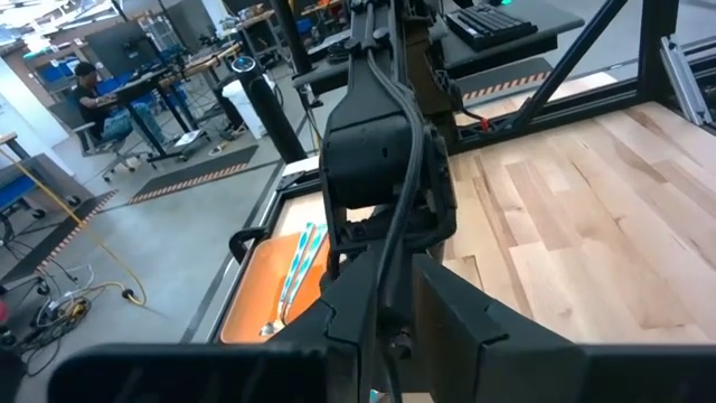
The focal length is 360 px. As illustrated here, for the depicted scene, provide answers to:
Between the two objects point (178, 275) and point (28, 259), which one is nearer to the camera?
point (178, 275)

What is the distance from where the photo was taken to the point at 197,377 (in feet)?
0.116

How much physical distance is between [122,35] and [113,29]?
0.085 metres

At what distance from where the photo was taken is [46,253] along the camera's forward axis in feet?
11.058

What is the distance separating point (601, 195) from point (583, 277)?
0.152m

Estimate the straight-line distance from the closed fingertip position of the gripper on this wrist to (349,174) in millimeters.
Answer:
129

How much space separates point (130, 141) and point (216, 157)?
6.573 ft

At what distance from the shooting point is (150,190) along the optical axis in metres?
3.869

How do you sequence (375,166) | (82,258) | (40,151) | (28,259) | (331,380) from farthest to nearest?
(40,151)
(28,259)
(82,258)
(375,166)
(331,380)

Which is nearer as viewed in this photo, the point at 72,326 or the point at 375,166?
the point at 375,166

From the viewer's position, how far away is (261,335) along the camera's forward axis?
47.0 centimetres

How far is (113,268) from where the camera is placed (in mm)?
2749

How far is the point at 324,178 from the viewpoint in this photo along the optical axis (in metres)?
0.238

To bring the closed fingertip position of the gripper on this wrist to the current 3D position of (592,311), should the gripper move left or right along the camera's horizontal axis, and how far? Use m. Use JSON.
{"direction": "right", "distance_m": 0.229}

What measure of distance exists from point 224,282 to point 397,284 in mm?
2183

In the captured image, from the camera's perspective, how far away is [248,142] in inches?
158.68

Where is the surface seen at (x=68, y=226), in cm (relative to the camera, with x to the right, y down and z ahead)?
(-307.6, 22.9, 377.1)

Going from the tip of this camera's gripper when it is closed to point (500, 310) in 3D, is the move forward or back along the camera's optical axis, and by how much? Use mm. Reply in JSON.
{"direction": "back", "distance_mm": 40}

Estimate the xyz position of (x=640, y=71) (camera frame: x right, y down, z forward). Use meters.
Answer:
(0.477, -0.228, 0.612)

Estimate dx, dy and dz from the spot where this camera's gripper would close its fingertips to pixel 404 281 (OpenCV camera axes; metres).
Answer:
(0.014, 0.023, 0.090)

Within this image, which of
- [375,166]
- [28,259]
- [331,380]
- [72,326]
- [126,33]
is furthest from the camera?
[126,33]

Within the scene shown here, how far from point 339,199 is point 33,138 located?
5716 mm

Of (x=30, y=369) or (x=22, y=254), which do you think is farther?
(x=22, y=254)

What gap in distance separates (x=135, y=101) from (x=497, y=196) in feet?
15.601

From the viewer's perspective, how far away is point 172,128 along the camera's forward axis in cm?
478.0

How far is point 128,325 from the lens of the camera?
214.3 cm

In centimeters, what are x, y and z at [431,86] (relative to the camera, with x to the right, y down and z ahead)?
(11.2, -18.9, 57.8)
